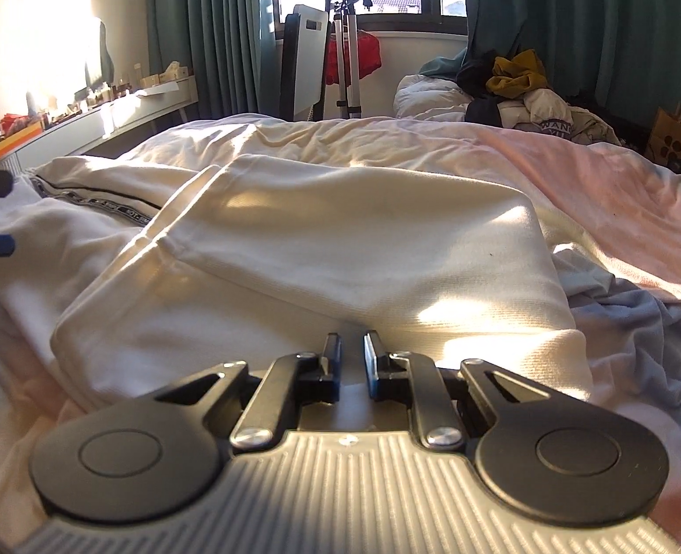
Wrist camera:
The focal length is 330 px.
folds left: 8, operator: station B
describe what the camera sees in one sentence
A two-jaw gripper faces a folded cream-coloured garment on a rumpled bed in a sunlit room, with a tripod, teal curtains and a pile of clothes in the background.
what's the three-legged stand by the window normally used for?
Holding a camera or similar gear steady
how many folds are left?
8 folds
Would the bed at x=609, y=198 be farther from the viewpoint than point x=464, y=138? Return a boolean.
False
Point x=412, y=164 and point x=296, y=86: which of them is farther from the lens?
Point x=296, y=86
